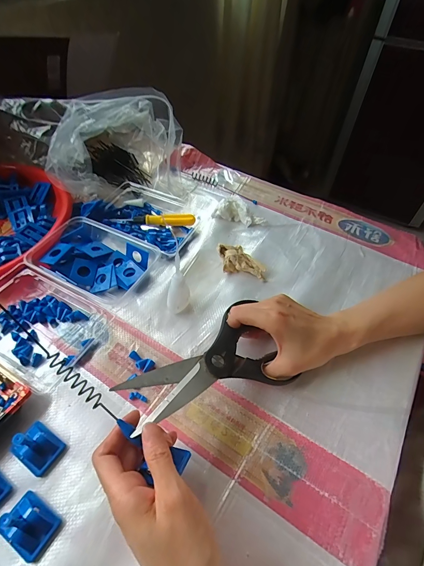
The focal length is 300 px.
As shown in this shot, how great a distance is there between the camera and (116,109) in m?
0.56

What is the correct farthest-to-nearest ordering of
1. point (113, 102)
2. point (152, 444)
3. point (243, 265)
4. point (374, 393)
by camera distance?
point (113, 102) → point (243, 265) → point (374, 393) → point (152, 444)

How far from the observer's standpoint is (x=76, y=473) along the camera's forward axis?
29.1 cm

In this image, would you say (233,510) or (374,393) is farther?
(374,393)

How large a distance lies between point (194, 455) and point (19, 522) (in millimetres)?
155

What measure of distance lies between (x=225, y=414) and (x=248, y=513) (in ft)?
0.29

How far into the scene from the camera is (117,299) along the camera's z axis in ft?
1.38

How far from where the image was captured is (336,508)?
273 millimetres

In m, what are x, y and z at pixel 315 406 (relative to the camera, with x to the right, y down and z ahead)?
(0.116, 0.137, 0.335)

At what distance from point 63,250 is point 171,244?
6.27 inches

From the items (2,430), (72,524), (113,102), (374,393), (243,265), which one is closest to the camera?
(72,524)

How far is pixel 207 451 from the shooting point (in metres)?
0.30

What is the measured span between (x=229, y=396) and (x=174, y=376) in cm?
8.0

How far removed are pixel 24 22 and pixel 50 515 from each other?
81.3 centimetres

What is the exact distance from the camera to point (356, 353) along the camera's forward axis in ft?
1.21

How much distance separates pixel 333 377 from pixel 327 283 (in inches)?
5.82

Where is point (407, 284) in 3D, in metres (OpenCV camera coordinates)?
(0.253, 0.002, 0.390)

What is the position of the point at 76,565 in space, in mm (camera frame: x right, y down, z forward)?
(-113, 236, 249)

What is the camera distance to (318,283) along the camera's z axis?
0.45 meters

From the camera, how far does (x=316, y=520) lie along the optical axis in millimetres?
269

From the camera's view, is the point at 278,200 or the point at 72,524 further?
the point at 278,200

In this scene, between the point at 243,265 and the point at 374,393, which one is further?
the point at 243,265

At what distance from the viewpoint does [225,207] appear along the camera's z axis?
516 millimetres
